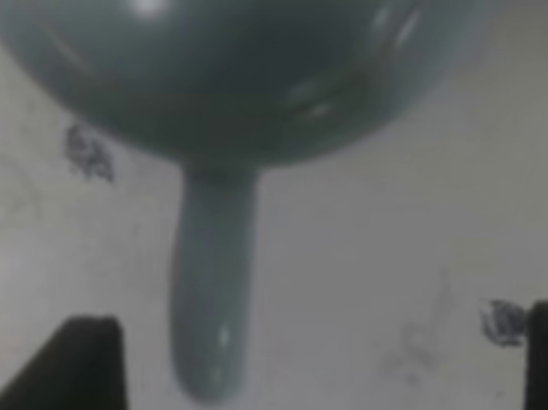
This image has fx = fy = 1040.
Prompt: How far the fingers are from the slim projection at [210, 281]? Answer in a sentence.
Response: The gap from the gripper tips to the slim projection at [210, 281] is around 8.2 cm.

